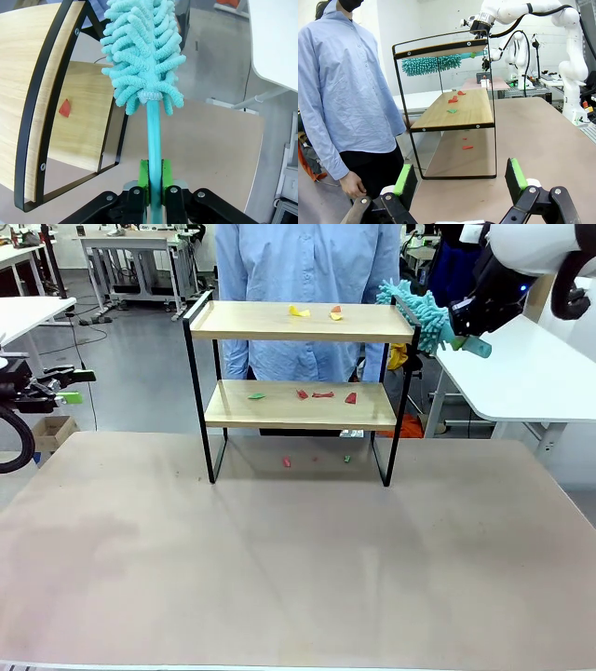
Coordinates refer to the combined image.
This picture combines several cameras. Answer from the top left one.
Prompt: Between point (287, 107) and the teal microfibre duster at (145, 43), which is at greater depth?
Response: point (287, 107)

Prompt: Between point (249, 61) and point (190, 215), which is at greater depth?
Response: point (249, 61)

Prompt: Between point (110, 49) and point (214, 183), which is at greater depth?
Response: point (214, 183)

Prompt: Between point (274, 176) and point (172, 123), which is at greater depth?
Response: point (274, 176)

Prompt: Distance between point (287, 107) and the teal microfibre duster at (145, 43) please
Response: 1705 mm

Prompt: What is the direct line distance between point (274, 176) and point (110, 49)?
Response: 1644 mm

